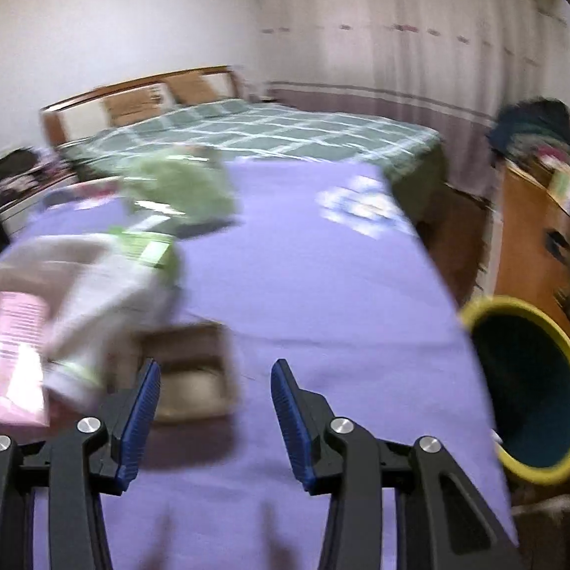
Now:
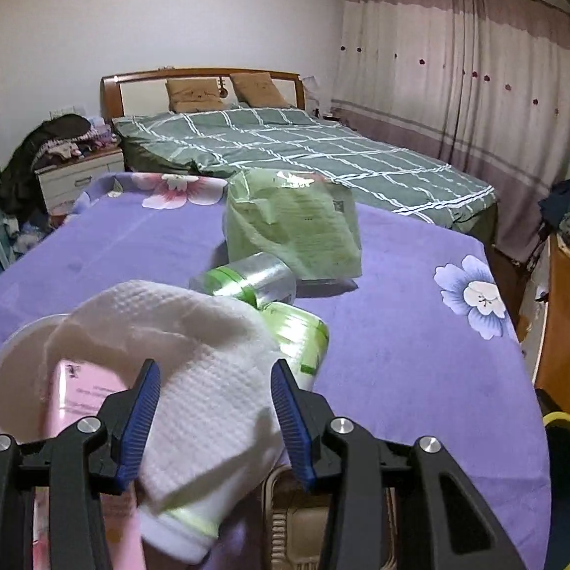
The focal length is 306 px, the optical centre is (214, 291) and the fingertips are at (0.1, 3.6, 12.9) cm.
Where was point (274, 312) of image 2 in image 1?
[137, 238]
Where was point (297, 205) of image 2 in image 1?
[175, 171]
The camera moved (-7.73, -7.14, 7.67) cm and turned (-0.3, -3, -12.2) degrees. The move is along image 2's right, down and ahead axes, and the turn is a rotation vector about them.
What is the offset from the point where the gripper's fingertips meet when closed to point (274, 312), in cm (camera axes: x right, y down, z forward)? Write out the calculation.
Match in image 1: (137, 238)
Lens distortion: small
Without the rotation = (137, 238) rotated by (0.3, 3, 12.2) degrees = (167, 224)
Parallax in x = 167 - 274 = -107 px
Pixels from centre = 167 - 214 = -47 px
Depth = (focal length · move right - pixels from centre · move ahead) / parallax = (306 · (-7.73) - (-47) · 7.67) / (-107) = (-2365.38 - (-360.49)) / (-107) = -2004.89 / (-107) = 18.7 cm
Right of the camera = (x - centre x) · depth / focal length = (274 - 214) · 18.7 / 306 = 3.7 cm
Down from the camera = (y - centre y) · depth / focal length = (312 - 291) · 18.7 / 306 = 1.3 cm
From the fingertips = (right, down, depth) - fingertips = (3.7, 1.3, 18.7) - (0.1, 3.6, 12.9) = (3.6, -2.3, 5.8) cm
Between the fingers? no
